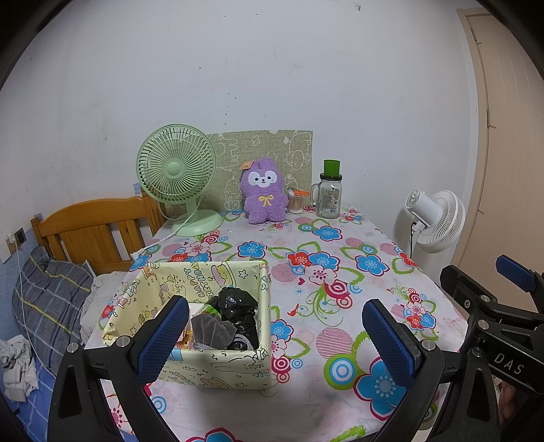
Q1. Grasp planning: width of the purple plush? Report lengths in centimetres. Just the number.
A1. 12.8

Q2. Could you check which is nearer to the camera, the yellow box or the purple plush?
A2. yellow box

